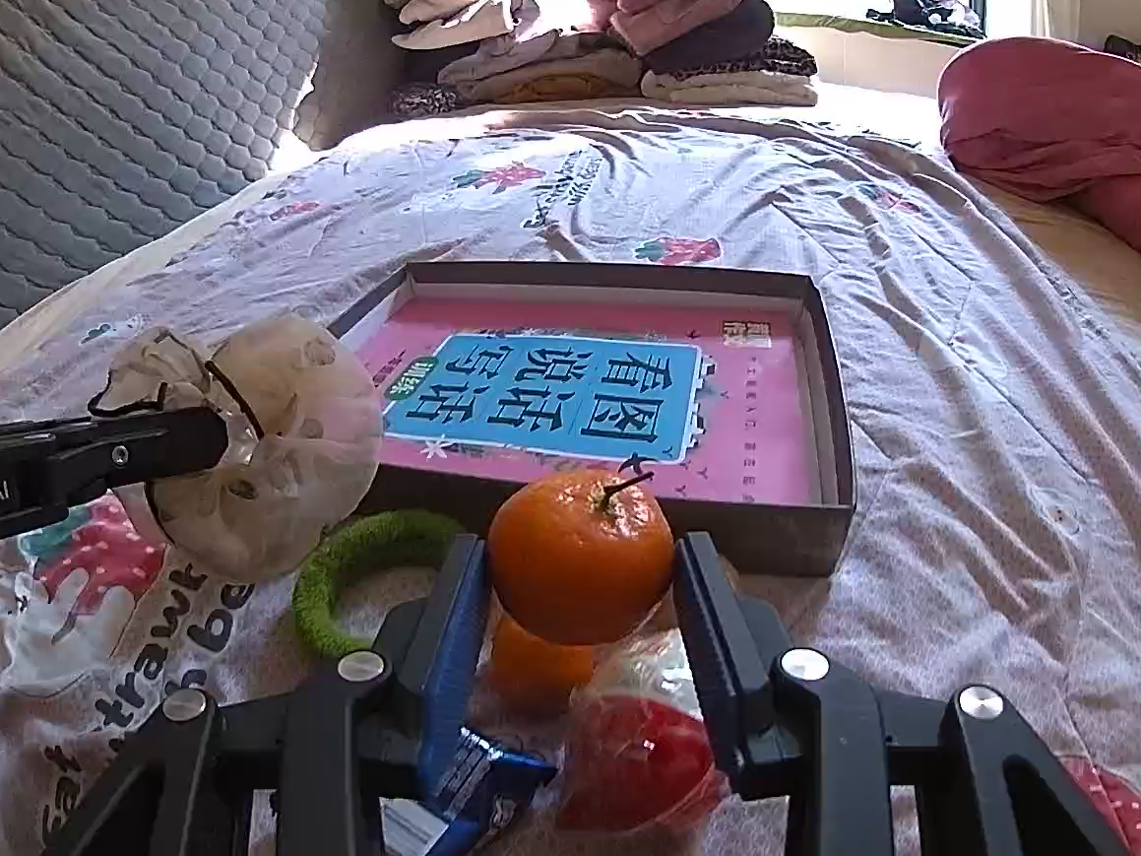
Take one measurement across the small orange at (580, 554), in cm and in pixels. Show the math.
Physical size ≈ 3.4 cm
Edges: (580, 471), (580, 643)
Size in pixels = 643 − 471 = 172 px
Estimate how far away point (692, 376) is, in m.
0.342
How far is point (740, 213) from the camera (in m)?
0.551
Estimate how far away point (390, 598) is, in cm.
22.1
